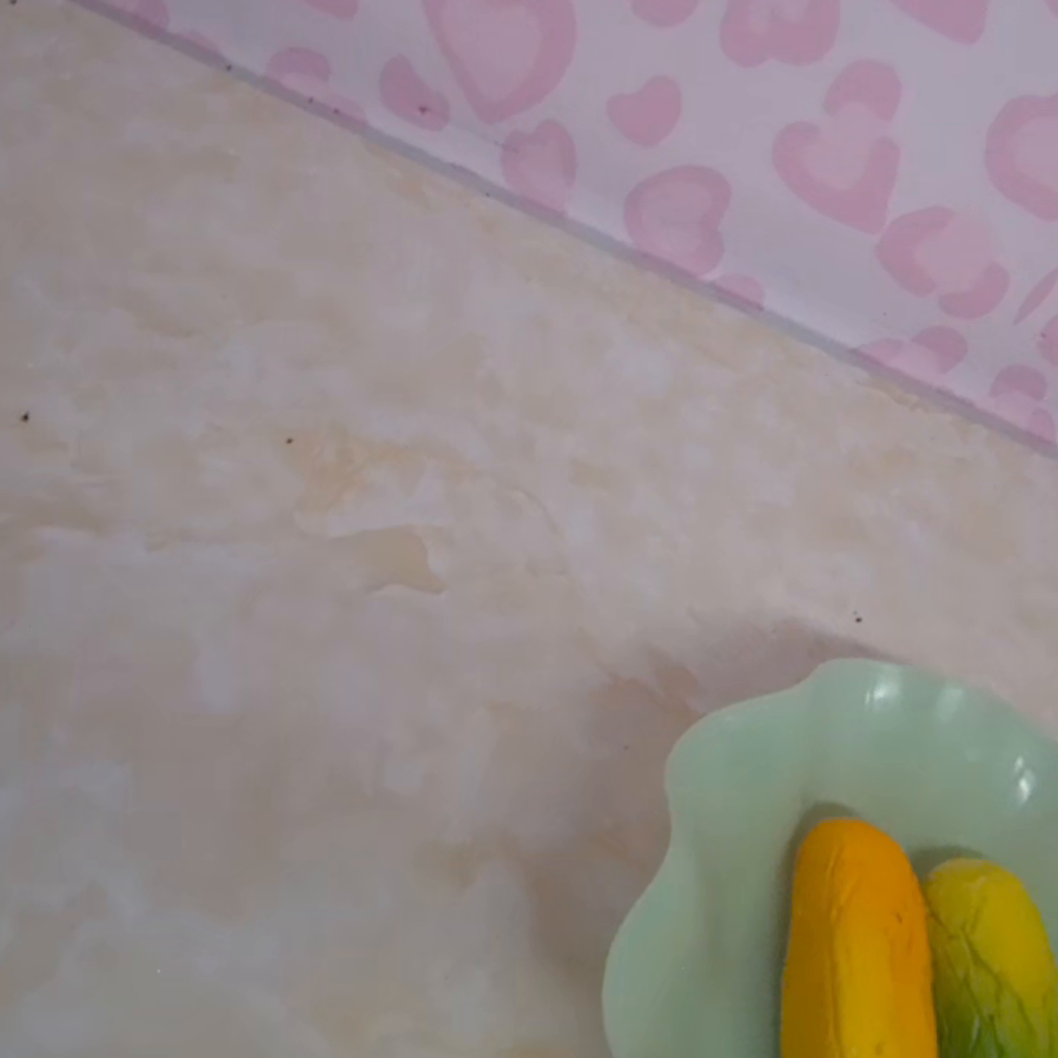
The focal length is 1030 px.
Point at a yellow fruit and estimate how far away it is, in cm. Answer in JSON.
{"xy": [862, 1028], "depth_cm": 30.1}
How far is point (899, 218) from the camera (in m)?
0.54
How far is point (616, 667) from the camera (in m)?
0.40
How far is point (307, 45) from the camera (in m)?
0.51
